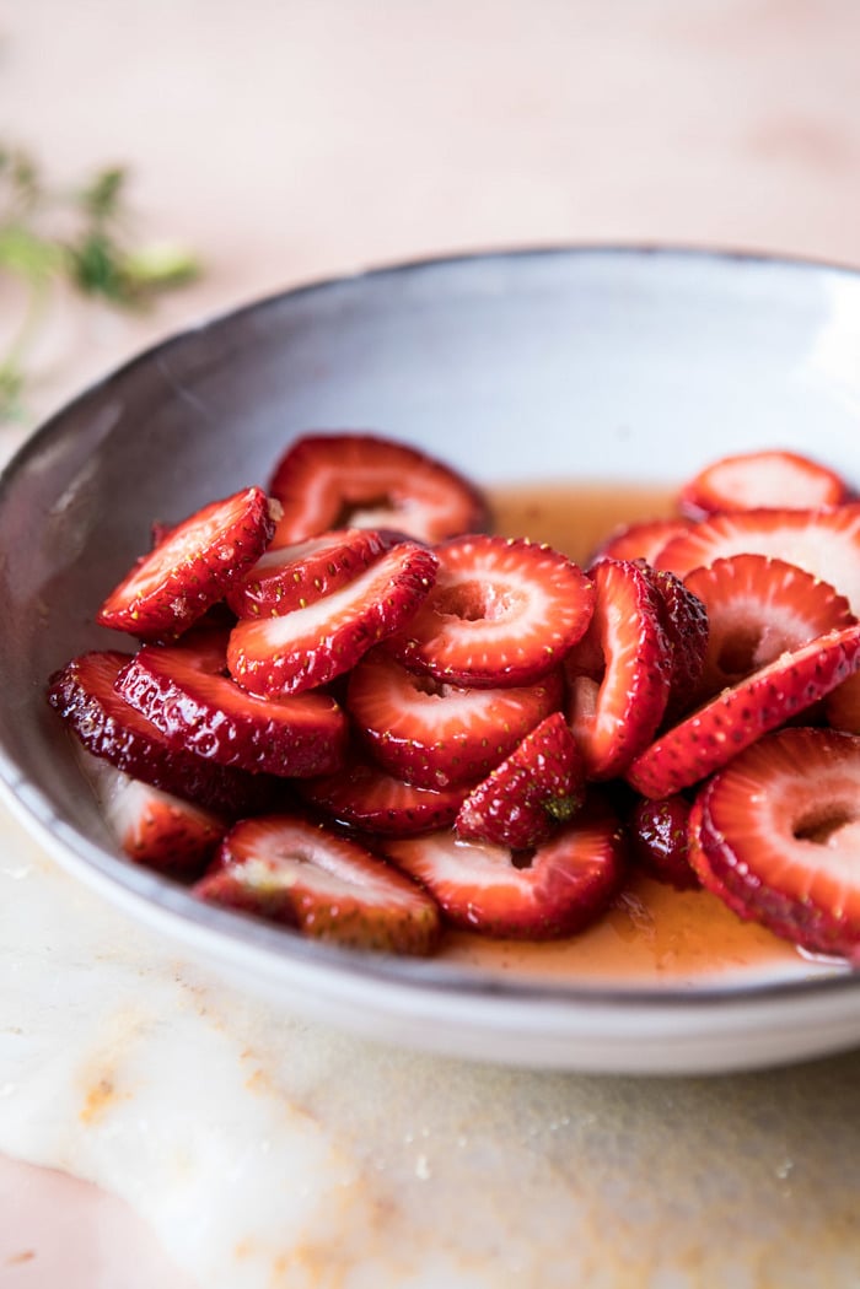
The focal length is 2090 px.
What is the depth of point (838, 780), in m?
0.32
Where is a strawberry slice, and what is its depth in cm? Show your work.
Location: (320, 886)
Edge pixels: (219, 853), (439, 928)
Size in pixels = √((439 − 219)² + (928 − 853)²) = 232 px
Real size ≈ 3.4 cm
Depth = focal length × real size ÷ size in pixels = 2090 × 3.4 ÷ 232 = 30.6 cm
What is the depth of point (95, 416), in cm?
39.6
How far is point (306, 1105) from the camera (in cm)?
31.1
